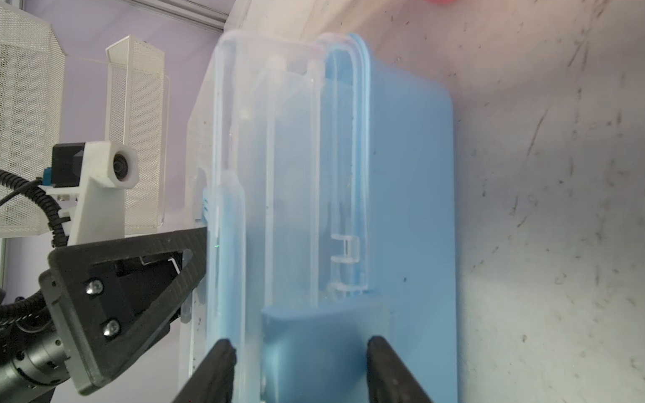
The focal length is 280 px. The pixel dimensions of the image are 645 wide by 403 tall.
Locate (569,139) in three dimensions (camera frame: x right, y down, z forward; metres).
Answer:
(0.105, -0.025, 0.130)

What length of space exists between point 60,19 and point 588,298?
2.717 feet

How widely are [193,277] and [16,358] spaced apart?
0.139 metres

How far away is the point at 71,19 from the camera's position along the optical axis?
1.692 ft

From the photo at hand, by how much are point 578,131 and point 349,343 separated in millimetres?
125

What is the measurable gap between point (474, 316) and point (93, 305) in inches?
8.00

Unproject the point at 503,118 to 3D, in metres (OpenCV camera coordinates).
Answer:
(0.091, -0.040, 0.151)

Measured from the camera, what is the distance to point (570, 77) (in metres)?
0.130

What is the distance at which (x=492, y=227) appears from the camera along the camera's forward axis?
0.154 meters

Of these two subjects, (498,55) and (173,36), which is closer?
(498,55)

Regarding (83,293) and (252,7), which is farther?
(252,7)

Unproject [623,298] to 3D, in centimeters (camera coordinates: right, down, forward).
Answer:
(11.2, 3.4, 11.7)

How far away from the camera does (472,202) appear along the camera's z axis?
0.534ft

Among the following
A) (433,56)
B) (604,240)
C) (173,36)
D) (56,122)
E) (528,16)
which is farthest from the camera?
(173,36)

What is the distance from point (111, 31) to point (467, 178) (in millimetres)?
731

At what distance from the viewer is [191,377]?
0.247 feet

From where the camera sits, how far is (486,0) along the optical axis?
0.158m

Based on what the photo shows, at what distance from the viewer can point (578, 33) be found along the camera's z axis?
0.128 metres

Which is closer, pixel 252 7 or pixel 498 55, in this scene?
pixel 498 55

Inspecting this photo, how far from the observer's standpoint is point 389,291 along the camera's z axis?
140 millimetres

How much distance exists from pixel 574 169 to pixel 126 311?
0.227m

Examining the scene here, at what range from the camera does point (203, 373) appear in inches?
2.97

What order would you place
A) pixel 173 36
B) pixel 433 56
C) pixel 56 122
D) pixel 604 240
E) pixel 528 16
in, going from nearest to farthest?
pixel 604 240 → pixel 528 16 → pixel 433 56 → pixel 56 122 → pixel 173 36
